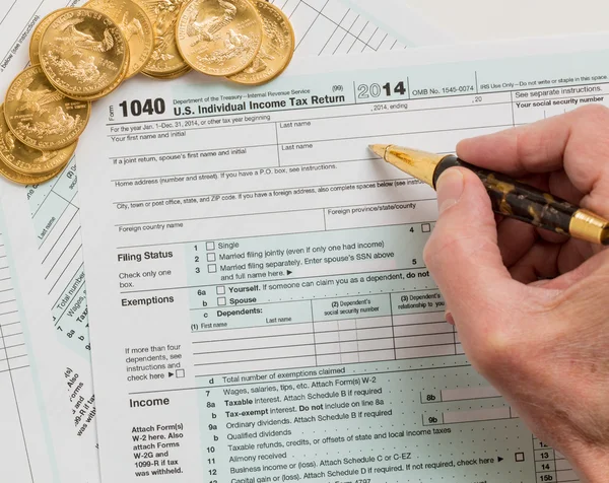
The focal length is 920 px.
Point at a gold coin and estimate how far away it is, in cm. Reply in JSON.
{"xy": [82, 52], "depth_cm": 34.8}
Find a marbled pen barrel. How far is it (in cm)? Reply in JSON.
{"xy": [518, 199], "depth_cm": 30.2}
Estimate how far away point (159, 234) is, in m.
0.355
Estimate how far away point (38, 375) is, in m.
0.358
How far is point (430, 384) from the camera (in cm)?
35.4
